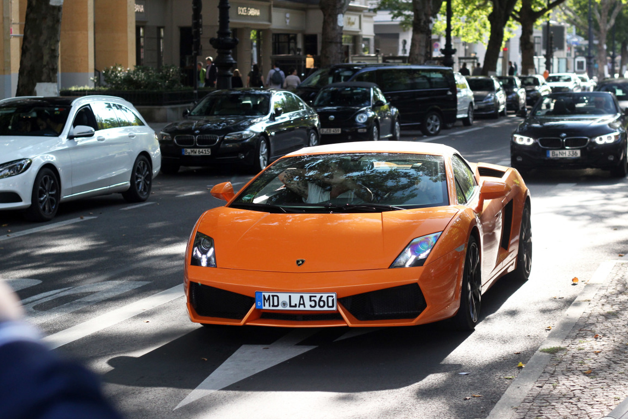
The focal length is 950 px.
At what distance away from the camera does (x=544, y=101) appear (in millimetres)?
17981

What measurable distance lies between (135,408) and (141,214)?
7.96 metres

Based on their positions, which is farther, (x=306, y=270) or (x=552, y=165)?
(x=552, y=165)

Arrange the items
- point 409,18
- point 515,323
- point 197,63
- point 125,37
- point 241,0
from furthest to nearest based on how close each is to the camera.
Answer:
point 409,18 > point 241,0 > point 125,37 > point 197,63 > point 515,323

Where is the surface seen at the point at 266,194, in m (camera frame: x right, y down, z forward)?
(-0.35, -0.11, 7.08)

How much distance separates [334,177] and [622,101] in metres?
20.3

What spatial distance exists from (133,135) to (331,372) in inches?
361

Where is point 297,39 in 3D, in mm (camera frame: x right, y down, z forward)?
(-920, -9691, 54218)

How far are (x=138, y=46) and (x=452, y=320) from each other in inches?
1545

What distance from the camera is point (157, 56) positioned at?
44.6 meters

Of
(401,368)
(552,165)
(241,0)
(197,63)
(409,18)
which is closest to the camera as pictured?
(401,368)

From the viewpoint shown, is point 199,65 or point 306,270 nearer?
point 306,270

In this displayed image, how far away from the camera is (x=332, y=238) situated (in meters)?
6.10

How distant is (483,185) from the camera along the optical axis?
7128 mm

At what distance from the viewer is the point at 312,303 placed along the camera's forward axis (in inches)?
229

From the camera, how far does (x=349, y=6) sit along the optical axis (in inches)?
2288

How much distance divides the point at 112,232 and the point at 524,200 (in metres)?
5.07

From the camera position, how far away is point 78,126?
1258 centimetres

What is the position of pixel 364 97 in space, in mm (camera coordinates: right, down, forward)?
(1263, -2778, 23686)

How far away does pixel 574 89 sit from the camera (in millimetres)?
44601

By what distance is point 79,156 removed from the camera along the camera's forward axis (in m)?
12.6

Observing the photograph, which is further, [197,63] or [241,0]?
[241,0]

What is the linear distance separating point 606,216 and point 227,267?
291 inches
